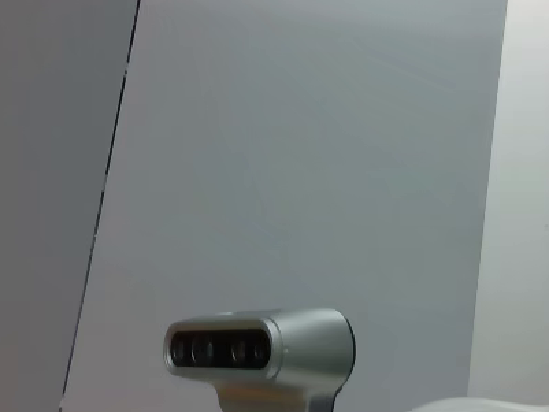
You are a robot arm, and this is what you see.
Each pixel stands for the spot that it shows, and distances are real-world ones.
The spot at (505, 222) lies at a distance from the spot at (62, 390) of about 221.4 cm.
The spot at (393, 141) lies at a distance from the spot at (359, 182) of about 5.5 cm.
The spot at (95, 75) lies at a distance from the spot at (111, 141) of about 8.4 cm.
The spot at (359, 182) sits 85.5 cm from the camera.
